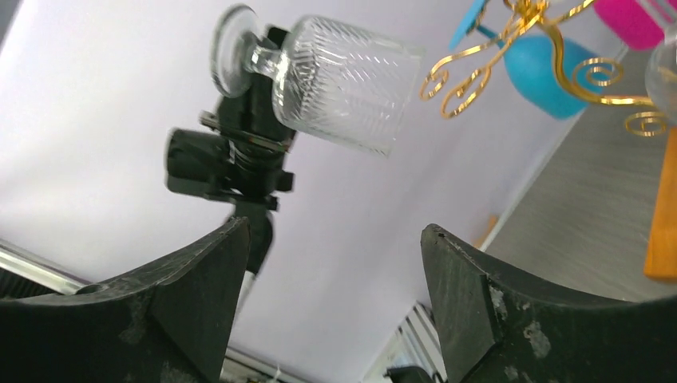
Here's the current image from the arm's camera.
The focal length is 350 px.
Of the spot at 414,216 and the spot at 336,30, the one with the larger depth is the spot at 414,216.
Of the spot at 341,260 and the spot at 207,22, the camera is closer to the spot at 207,22.
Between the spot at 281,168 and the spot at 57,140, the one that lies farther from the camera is the spot at 57,140.
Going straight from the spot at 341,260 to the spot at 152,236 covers 382 mm.
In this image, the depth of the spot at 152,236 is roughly 678 mm.
